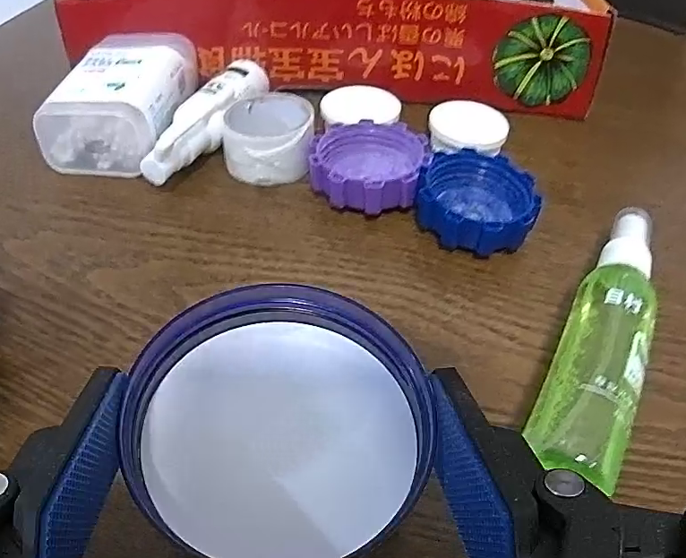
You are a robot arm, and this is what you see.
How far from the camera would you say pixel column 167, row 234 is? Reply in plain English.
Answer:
Estimated at 8.9 in.
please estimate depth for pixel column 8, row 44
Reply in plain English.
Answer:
Its depth is about 15.4 in.
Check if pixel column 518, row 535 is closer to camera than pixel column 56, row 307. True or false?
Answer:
true
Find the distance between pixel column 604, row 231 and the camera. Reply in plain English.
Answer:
Roughly 9.3 in.
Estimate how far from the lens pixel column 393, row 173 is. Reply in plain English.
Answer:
9.0 in.
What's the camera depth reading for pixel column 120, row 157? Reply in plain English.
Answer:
Roughly 9.6 in.
